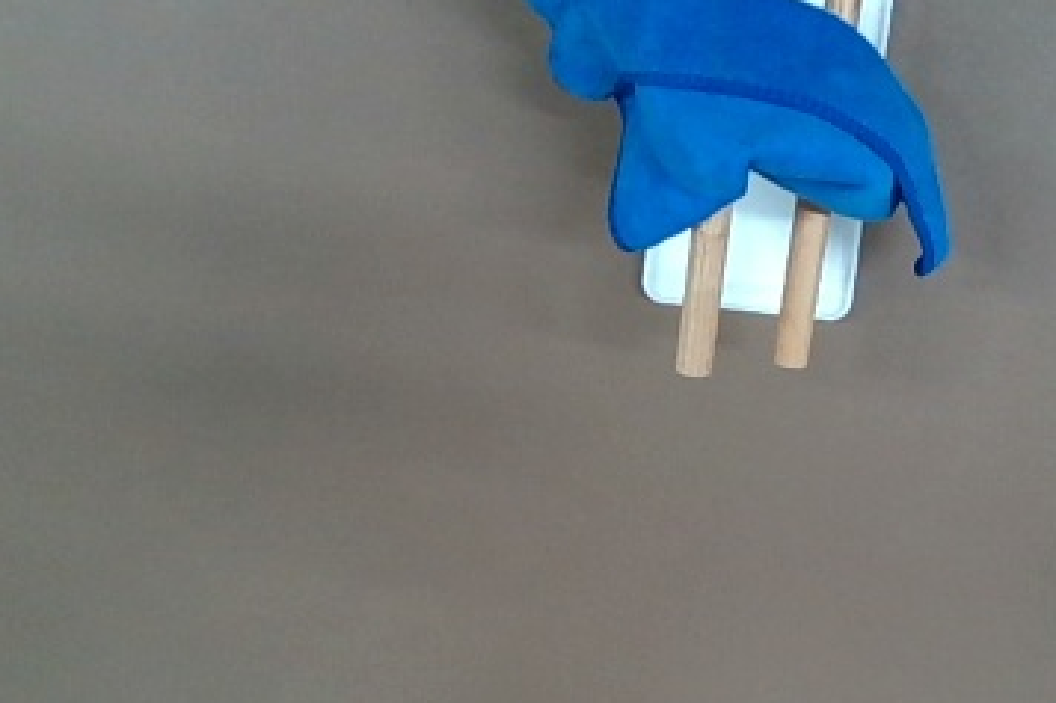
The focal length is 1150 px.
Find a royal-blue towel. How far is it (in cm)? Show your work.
Location: (734, 78)
Opposite edges: (620, 142), (869, 45)
Size in the image = sqrt((869 - 620)^2 + (142 - 45)^2) = 267 px
Actual size ≈ 10.1 cm
Depth = focal length * actual size / size in the image = 1150 * 10.1 / 267 = 43.5 cm
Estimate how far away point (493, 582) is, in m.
0.628
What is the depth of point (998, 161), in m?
0.561
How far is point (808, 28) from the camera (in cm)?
41.1
